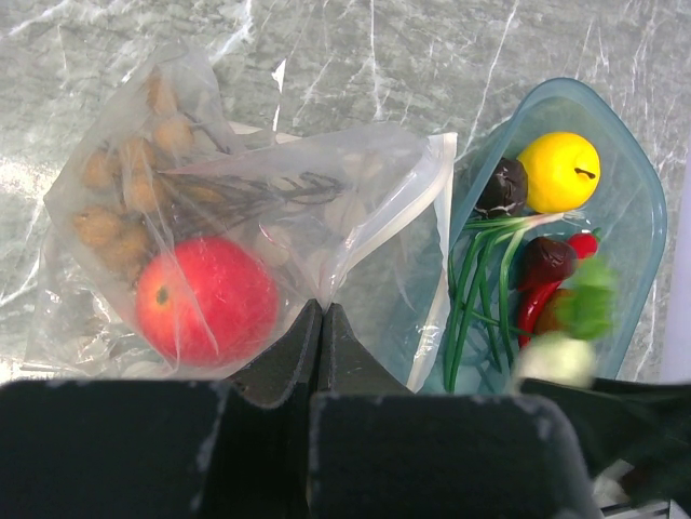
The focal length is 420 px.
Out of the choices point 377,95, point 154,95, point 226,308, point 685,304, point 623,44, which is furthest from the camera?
point 685,304

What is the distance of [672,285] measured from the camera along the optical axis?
62.7 centimetres

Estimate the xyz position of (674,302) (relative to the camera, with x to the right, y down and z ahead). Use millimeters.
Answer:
(495, 60, 626)

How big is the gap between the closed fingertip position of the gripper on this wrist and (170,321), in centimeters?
15.0

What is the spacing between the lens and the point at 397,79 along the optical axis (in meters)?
0.386

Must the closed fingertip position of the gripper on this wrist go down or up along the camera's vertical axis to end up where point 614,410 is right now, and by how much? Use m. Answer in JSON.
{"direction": "down", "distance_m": 0.077}

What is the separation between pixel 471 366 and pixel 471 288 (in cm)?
9.0

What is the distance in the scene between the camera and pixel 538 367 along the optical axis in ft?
1.082

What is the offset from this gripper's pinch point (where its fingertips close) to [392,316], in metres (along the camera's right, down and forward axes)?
(0.051, 0.032, 0.243)

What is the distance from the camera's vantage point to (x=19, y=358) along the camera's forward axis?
0.894 feet

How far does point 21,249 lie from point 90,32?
0.150 metres

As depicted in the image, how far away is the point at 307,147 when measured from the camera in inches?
13.59

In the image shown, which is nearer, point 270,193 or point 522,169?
point 270,193

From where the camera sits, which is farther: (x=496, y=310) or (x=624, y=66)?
(x=624, y=66)

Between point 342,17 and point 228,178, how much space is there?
0.579 ft

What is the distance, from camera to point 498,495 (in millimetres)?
29

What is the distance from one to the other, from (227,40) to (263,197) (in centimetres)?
12.4

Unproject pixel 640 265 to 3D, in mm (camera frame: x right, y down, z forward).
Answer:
(402, 4, 566)

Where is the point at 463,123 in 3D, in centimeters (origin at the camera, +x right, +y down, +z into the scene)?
(12.0, -13.8, 42.1)

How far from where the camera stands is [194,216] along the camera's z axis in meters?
0.295

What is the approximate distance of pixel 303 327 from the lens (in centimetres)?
11.6

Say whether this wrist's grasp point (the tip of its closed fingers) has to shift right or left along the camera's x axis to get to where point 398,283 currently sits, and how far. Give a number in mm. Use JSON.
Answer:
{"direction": "right", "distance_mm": 57}

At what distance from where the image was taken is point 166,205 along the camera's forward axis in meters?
0.290

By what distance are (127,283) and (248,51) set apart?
19.7 cm

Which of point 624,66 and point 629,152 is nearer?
point 629,152

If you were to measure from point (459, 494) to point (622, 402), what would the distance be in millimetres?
298

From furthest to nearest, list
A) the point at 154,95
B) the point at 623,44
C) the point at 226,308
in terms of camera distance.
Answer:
the point at 623,44 → the point at 154,95 → the point at 226,308
